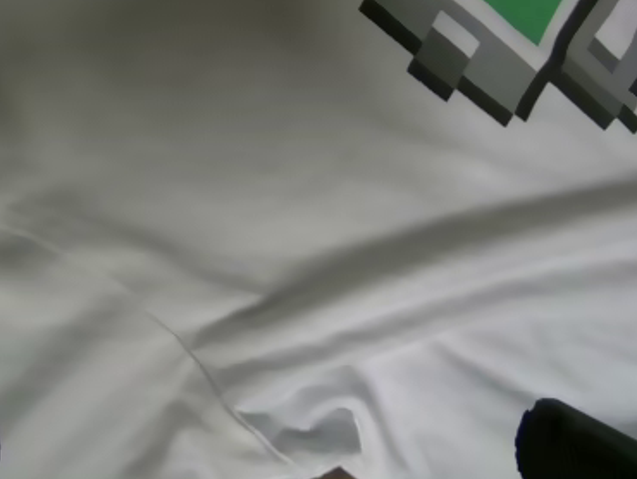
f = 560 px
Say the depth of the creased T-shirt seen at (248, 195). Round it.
around 19 centimetres
